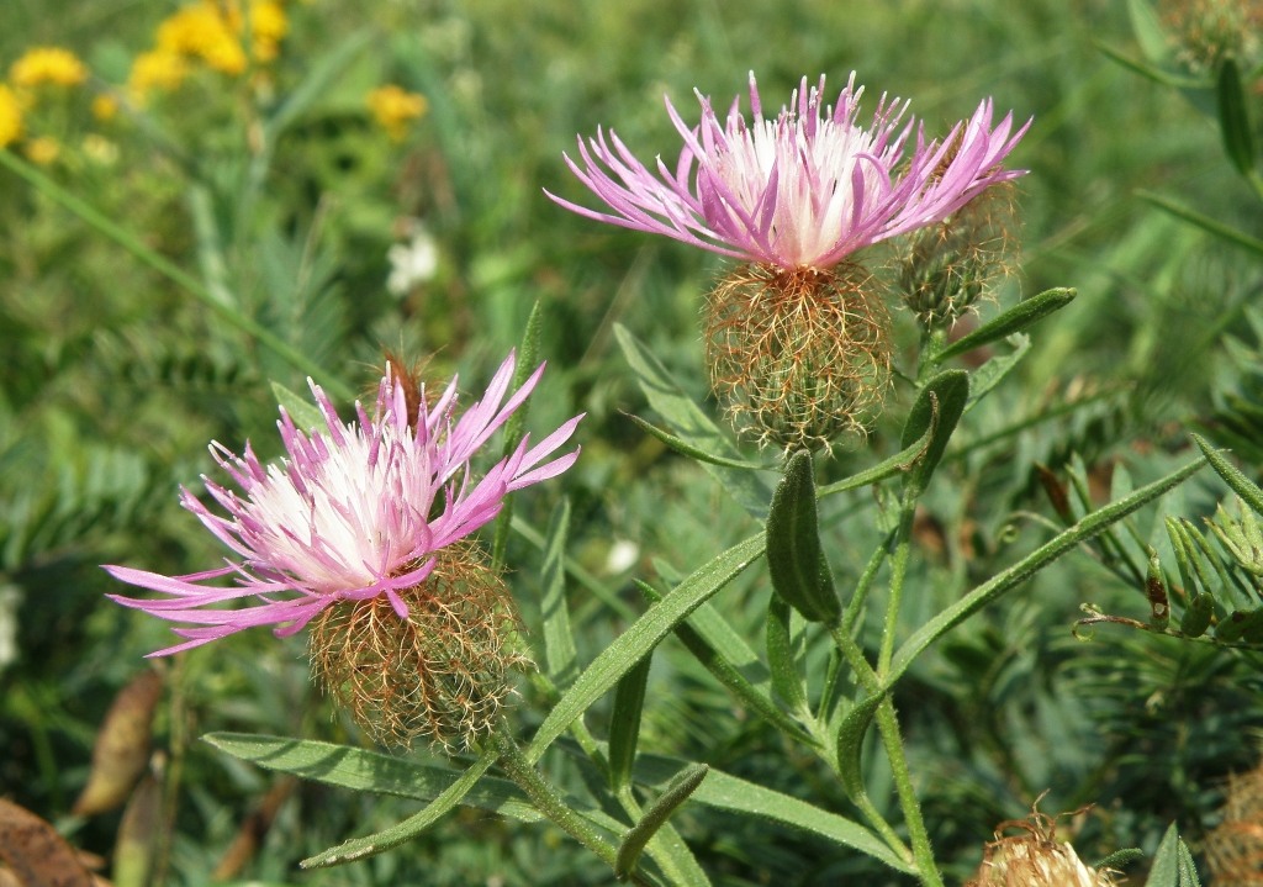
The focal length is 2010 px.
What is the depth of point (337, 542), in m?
0.173
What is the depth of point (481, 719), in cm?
17.5
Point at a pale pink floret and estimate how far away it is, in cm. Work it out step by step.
Position in the image: (796, 178)
Edge pixels: (549, 194), (1023, 170)
Size in pixels = √((1023 - 549)² + (194 - 170)²) = 475 px
True size ≈ 4.3 cm
Depth = focal length · true size / size in pixels = 2010 · 4.3 / 475 = 18.2 cm
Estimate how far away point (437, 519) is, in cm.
17.5
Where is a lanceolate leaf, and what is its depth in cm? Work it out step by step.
Position in the image: (369, 771)
Edge pixels: (202, 738), (540, 817)
Size in pixels = √((540 - 202)² + (817 - 738)²) = 347 px
True size ≈ 3.2 cm
Depth = focal length · true size / size in pixels = 2010 · 3.2 / 347 = 18.5 cm
